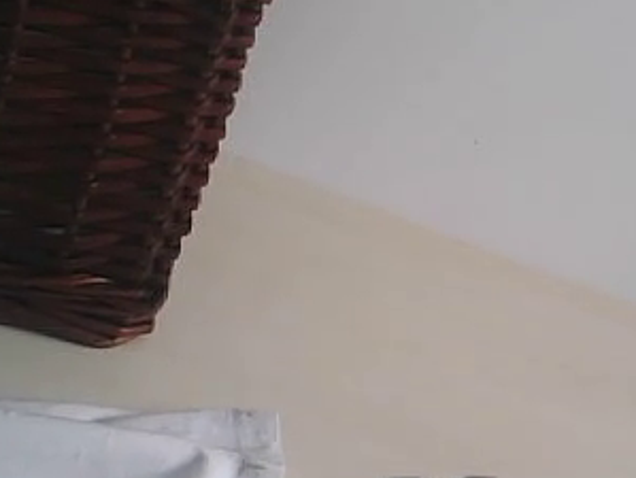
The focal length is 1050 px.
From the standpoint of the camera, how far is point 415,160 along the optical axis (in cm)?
75.0

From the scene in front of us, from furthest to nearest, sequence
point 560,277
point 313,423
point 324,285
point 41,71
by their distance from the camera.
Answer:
point 560,277 > point 324,285 > point 313,423 > point 41,71

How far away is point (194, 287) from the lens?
624mm

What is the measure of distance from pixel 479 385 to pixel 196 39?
287mm

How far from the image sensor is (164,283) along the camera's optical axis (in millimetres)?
560

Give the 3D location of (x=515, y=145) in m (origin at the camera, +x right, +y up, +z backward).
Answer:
(0.139, 0.066, -0.730)

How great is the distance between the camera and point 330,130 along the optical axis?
747 mm

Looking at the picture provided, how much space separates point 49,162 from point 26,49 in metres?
0.06

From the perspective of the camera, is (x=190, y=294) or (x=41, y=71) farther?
(x=190, y=294)

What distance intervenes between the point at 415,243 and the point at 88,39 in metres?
0.34

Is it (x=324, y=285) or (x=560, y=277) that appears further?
(x=560, y=277)

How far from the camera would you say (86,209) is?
20.40 inches

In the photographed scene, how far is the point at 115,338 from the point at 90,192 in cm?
8.8

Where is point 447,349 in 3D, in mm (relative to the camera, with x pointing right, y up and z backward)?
(82, -70, -658)

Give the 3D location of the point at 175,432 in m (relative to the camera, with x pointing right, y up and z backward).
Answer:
(-0.069, -0.095, -0.525)

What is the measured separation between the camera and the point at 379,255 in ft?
2.38

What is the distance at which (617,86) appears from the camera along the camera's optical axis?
0.69 m

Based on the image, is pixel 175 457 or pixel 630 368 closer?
pixel 175 457

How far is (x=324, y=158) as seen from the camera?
76.0cm

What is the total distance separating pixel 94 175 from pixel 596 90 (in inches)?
14.05

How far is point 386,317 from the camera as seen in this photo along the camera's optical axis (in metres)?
0.67

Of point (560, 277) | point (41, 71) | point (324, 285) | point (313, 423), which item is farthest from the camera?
point (560, 277)

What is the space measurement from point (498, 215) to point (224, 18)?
0.35 metres
